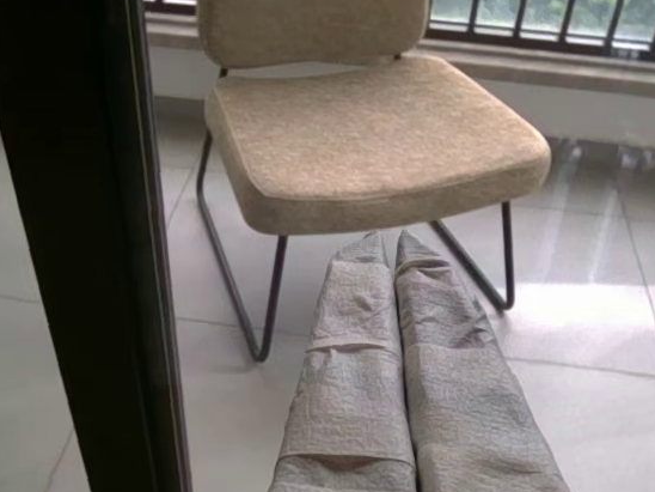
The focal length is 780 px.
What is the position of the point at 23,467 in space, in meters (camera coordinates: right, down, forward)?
(-0.548, 0.403, 1.365)

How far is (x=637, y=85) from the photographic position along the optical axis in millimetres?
2021

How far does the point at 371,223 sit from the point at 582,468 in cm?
60.6

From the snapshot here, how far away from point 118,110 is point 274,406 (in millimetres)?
1014

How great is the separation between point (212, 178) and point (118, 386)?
1353 millimetres

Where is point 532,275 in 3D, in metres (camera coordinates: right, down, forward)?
(0.482, 0.079, 1.822)

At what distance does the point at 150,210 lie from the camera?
2.106 ft

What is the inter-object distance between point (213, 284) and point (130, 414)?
1014mm

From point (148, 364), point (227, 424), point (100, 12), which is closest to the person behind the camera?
point (100, 12)

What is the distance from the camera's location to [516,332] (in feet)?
5.47

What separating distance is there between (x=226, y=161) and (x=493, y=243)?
74.1 centimetres

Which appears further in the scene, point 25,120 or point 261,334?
point 261,334

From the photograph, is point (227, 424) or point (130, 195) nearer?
point (130, 195)

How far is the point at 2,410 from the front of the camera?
4.783ft

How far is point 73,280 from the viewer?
0.65 meters

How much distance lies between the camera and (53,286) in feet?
2.14

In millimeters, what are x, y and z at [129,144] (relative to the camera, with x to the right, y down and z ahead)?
(-148, -73, 591)

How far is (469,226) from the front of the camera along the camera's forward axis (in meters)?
1.94

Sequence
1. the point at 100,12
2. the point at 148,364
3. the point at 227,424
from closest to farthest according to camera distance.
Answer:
the point at 100,12 < the point at 148,364 < the point at 227,424

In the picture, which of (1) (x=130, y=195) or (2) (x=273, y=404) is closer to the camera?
(1) (x=130, y=195)

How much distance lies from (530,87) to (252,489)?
1.29 metres

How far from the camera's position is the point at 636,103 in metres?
2.06

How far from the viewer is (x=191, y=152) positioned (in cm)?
216.2
